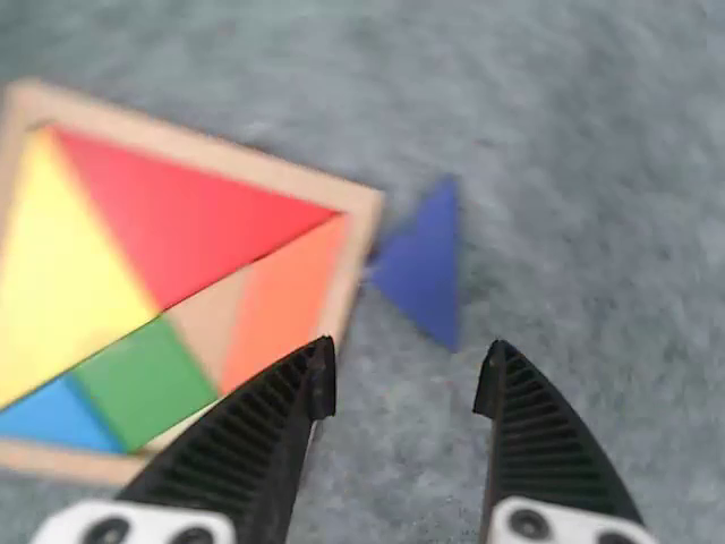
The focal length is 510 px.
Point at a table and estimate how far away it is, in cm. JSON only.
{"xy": [589, 136], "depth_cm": 20.0}
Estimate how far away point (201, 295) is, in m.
0.184
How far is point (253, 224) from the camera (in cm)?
18.0
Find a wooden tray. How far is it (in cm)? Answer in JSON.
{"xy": [360, 209], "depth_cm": 18.6}
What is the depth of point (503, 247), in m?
0.202
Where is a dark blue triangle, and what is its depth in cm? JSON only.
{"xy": [425, 266], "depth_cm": 19.4}
